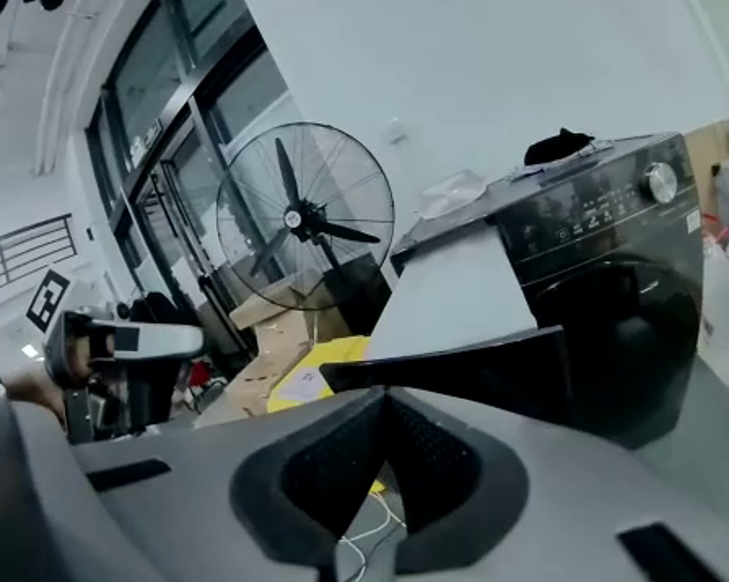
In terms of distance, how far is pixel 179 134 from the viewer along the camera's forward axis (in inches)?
70.87

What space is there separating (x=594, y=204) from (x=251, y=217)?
6.830ft

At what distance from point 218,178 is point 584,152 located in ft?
7.545

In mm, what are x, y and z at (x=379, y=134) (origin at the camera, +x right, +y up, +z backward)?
(64, 750, -1039)

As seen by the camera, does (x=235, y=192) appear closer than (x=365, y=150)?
No

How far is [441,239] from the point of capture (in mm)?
424

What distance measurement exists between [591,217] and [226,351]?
3294mm

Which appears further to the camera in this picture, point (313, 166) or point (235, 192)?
point (235, 192)

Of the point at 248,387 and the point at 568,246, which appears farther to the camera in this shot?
the point at 248,387

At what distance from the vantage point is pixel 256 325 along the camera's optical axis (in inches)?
64.01

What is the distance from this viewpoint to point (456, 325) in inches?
8.77

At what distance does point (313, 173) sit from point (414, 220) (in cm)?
52.9

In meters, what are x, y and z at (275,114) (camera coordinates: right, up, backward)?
(-0.673, 1.273, -1.502)

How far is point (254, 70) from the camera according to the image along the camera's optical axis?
1451mm

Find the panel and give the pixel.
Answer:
(490, 369)

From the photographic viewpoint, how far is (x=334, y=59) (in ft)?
3.052

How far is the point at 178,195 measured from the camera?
6.927ft

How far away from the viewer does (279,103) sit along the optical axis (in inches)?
57.41
